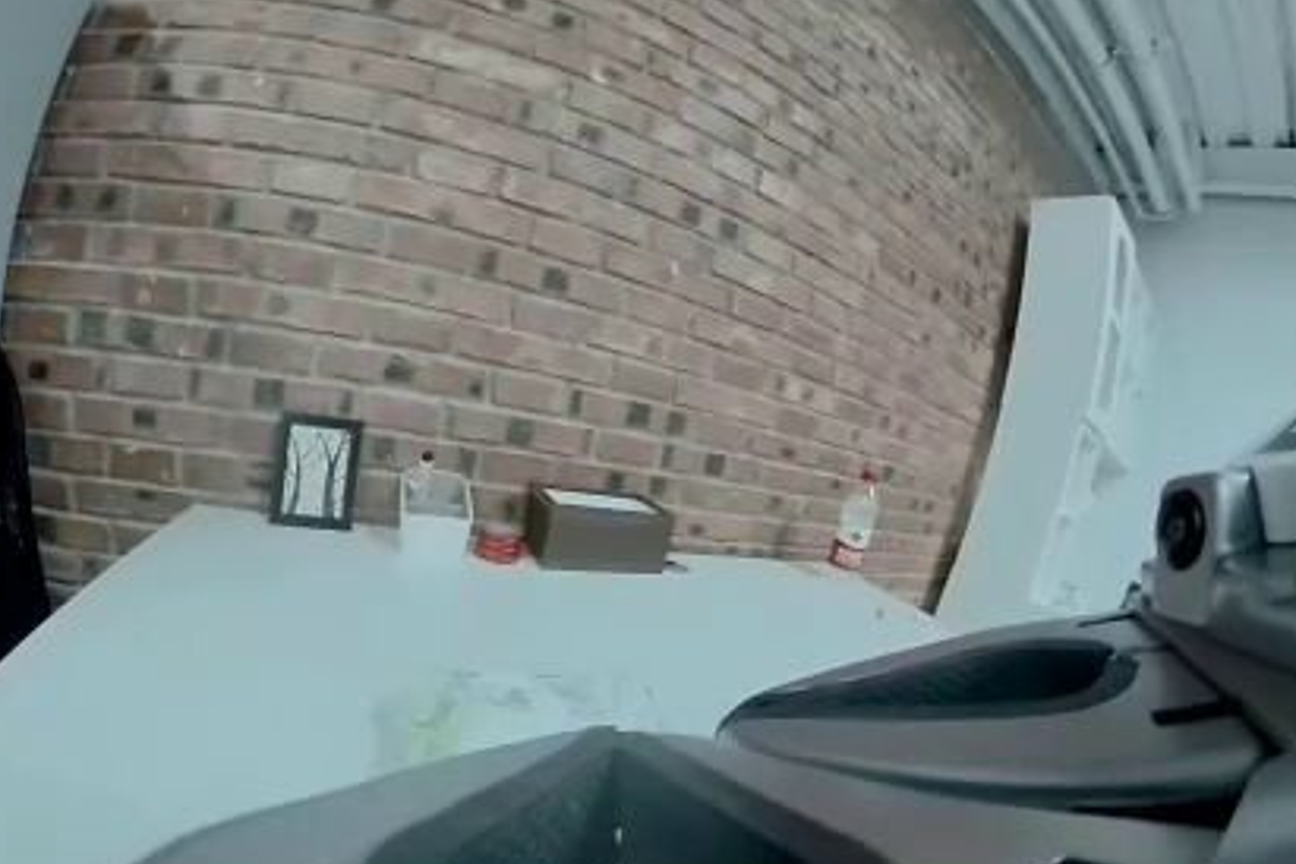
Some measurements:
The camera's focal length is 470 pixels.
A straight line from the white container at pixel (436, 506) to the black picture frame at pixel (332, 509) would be 14 centimeters long.
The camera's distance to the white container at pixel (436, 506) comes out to 65 centimeters.
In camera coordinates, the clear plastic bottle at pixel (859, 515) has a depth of 83 centimeters.
